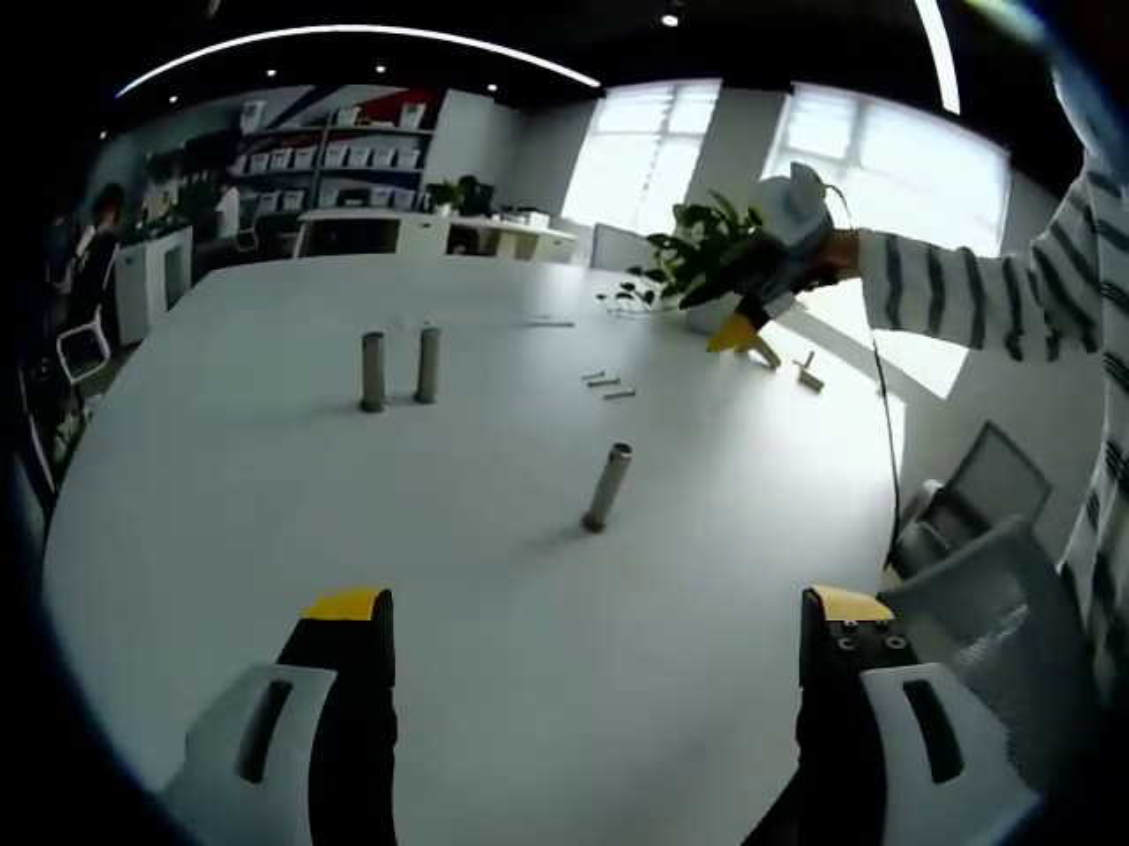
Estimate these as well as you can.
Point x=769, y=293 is 17.2 centimeters above the work surface.
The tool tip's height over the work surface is 7.3 centimeters.
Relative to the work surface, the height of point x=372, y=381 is 2.8 centimeters.
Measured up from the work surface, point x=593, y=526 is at 0.0 centimeters.
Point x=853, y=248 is 25.3 centimeters above the work surface.
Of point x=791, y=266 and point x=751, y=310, point x=791, y=266 is higher.
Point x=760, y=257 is 20.2 centimeters above the work surface.
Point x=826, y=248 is 23.9 centimeters above the work surface.
